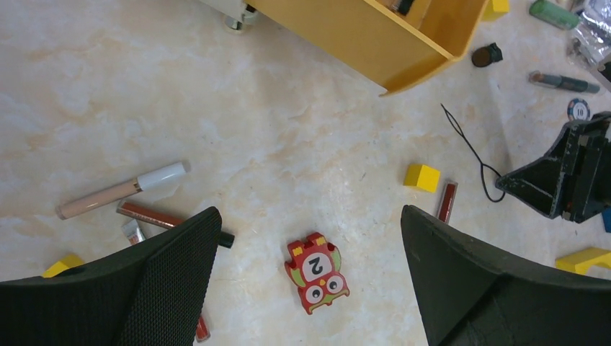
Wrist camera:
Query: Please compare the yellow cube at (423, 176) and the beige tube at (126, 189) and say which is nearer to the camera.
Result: Going with the beige tube.
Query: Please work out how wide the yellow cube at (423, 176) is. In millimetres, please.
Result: I'd say 35 millimetres.
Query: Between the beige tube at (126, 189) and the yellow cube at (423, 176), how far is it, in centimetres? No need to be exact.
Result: The distance is about 29 centimetres.
